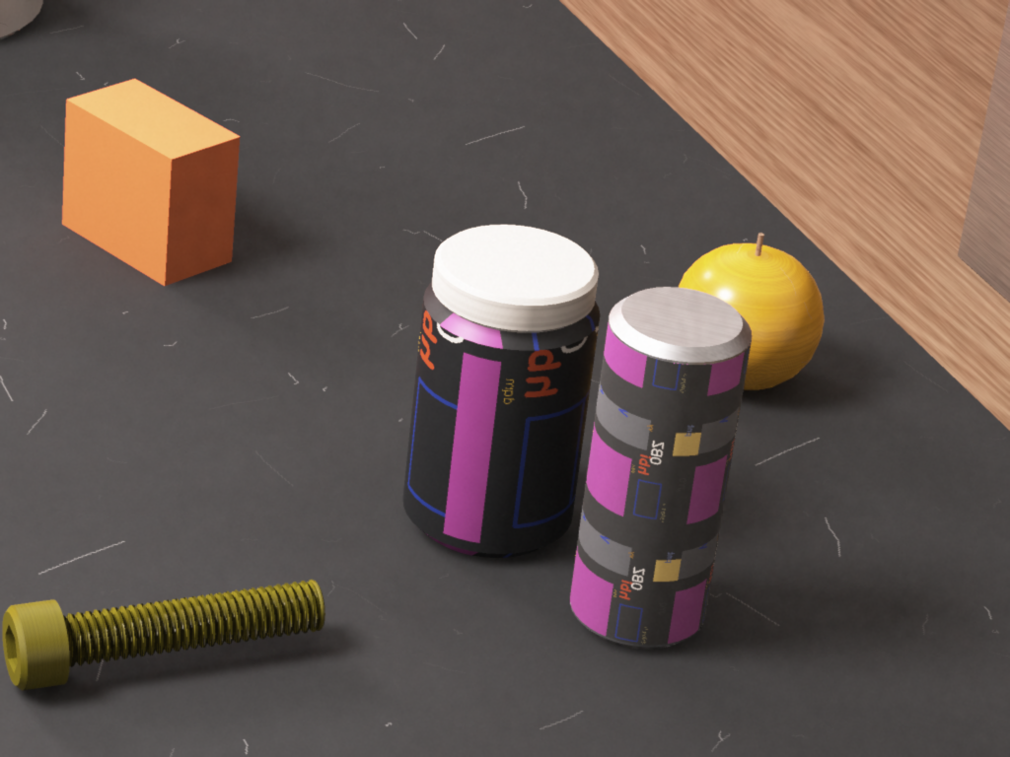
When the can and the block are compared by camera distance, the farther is the block.
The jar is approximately 6.8 cm in width.
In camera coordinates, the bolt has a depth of 109.5 cm.
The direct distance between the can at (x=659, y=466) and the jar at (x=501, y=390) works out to 7.8 cm.
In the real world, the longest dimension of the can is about 14.0 cm.
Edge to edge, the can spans 5.2 cm.
